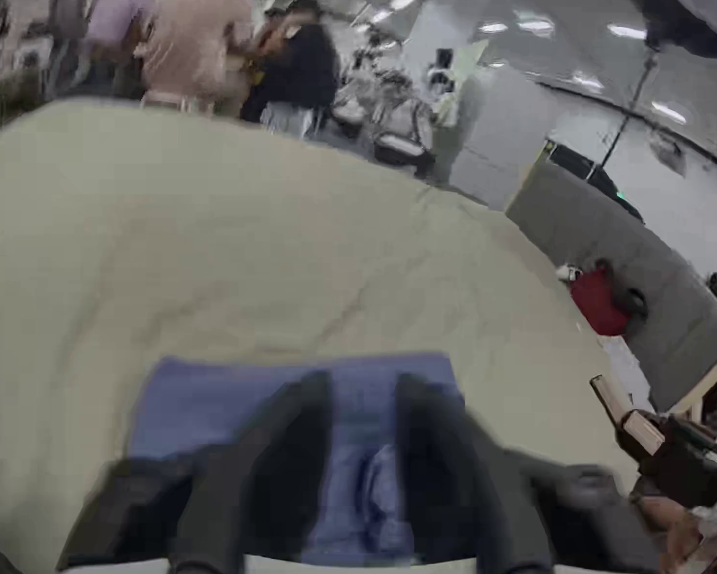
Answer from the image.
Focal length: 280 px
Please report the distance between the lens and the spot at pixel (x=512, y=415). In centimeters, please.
30.0 centimeters
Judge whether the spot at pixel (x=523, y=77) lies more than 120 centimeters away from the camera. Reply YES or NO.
YES
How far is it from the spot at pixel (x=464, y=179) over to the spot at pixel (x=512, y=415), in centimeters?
328.8 centimeters
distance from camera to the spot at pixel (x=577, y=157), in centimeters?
296.9 centimeters
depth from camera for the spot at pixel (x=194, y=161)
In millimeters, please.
448 millimeters
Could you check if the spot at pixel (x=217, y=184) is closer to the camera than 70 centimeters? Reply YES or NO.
YES
